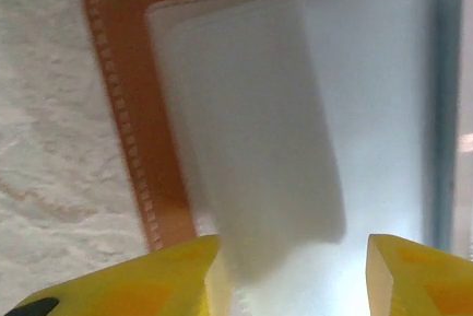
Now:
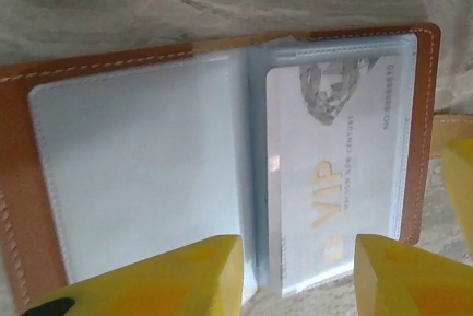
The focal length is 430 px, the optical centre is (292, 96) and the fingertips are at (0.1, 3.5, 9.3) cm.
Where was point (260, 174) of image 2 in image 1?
[446, 146]
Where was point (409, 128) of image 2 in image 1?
out of view
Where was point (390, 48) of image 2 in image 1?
out of view
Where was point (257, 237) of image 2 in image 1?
[438, 237]
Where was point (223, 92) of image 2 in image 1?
[399, 23]
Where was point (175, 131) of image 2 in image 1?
[327, 75]
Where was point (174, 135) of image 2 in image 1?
[326, 79]
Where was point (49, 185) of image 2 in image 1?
[175, 127]
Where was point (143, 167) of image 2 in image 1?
[285, 119]
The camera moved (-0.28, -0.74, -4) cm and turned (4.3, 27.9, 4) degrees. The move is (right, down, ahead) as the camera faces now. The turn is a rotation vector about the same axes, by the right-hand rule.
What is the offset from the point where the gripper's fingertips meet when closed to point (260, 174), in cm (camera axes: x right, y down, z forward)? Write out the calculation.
Match in image 1: (446, 146)
Lens distortion: small
With the camera's turn undone = (446, 146) rotated by (-4.3, -27.9, -4) degrees = (235, 173)
Disparity in x = 235 - 260 = -25 px
Pixels from centre = 235 - 292 = -57 px
Depth = (focal length × move right - pixels from centre × move ahead) / disparity = (430 × (-0.28) - (-57) × (-4)) / (-25) = (-120.4 - 228) / (-25) = -348.4 / (-25) = 13.9 cm
Right of the camera = (x - centre x) × depth / focal length = (260 - 292) × 13.9 / 430 = -1.0 cm
Down from the camera = (y - centre y) × depth / focal length = (174 - 96) × 13.9 / 430 = 2.5 cm
From the fingertips = (right, down, depth) - fingertips = (-1.0, 2.5, 13.9) - (0.1, 3.5, 9.3) = (-1.1, -1.0, 4.6) cm
Is that point where the fingertips would close? no
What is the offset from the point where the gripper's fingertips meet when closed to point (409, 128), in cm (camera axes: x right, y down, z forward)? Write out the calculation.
Match in image 1: out of view, so can't triangulate
Depth ≈ 17.7 cm
Right of the camera = (x - centre x) × depth / focal length = (409 - 292) × 17.7 / 430 = 4.8 cm
Down from the camera = (y - centre y) × depth / focal length = (128 - 96) × 17.7 / 430 = 1.3 cm
From the fingertips = (right, down, depth) - fingertips = (4.8, 1.3, 17.7) - (0.1, 3.5, 9.3) = (4.7, -2.2, 8.4) cm
Is that point where the fingertips would close? no
